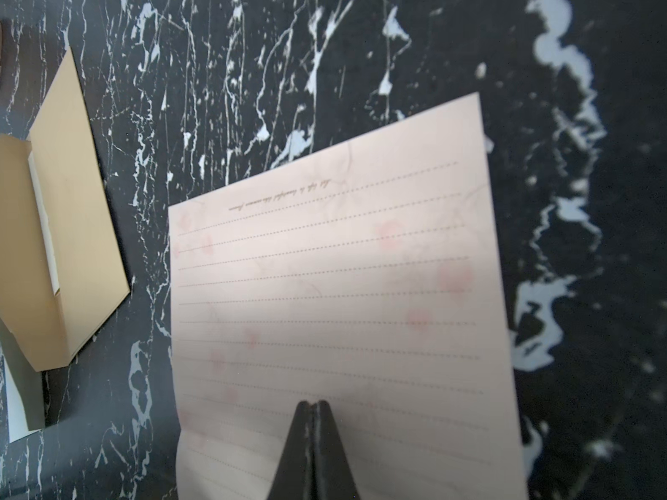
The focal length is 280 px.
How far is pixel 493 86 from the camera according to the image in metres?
0.076

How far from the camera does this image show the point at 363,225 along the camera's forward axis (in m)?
0.090

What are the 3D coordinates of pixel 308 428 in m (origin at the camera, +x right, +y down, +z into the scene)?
(-0.007, 0.047, 0.079)

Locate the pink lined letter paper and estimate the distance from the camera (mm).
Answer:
[339, 281], 92 mm

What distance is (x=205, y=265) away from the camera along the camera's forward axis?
0.123 metres

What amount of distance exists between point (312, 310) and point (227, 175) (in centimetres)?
6.7

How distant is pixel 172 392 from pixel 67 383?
0.412 feet

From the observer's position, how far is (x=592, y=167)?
0.218 ft

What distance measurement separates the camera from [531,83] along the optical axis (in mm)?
72

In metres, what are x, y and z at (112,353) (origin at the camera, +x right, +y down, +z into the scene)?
(-0.132, 0.057, 0.160)

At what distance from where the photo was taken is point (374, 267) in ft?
0.285

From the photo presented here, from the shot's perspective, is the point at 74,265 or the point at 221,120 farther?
the point at 74,265

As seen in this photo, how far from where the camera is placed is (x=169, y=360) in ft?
0.436

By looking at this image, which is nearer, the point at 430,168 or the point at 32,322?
the point at 430,168

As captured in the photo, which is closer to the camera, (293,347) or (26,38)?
(293,347)

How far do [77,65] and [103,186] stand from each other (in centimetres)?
10.0

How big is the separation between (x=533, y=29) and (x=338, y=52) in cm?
5.4

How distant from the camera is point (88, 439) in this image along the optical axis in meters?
0.170
